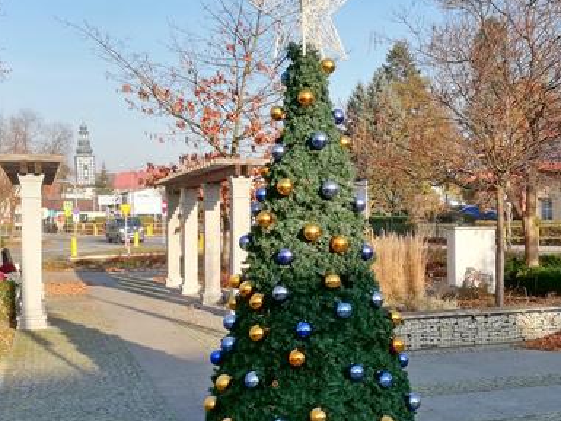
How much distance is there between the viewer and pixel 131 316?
15.0 meters

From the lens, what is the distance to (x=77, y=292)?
786 inches

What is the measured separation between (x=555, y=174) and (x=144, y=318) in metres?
9.33

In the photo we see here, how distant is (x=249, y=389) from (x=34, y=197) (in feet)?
31.9

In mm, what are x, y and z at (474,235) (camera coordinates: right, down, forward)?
(3918, 502, 15897)

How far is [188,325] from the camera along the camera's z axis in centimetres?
1368

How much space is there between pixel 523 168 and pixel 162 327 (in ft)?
22.2

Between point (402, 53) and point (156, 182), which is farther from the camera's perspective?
point (156, 182)

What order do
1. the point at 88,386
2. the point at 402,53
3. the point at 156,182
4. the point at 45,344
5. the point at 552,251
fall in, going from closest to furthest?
the point at 88,386
the point at 45,344
the point at 402,53
the point at 156,182
the point at 552,251

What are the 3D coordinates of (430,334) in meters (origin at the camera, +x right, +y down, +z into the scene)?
(2.07, 1.71, 10.81)

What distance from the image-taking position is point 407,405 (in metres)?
5.62

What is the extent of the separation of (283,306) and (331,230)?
64 cm

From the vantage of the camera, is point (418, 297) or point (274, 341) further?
point (418, 297)

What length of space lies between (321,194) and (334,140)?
0.43 metres

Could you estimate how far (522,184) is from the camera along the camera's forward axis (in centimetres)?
1531

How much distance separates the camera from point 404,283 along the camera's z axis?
13.3 metres

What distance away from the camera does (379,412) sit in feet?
17.7

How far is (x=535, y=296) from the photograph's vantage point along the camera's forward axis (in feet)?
47.3

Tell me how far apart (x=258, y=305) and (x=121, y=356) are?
18.8ft

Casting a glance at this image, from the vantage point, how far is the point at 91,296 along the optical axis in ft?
62.4

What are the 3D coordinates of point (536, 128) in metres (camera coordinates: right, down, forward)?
(4.38, -1.39, 13.46)

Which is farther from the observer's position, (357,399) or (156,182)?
(156,182)

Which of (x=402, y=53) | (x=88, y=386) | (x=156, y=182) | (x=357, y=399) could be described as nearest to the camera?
(x=357, y=399)
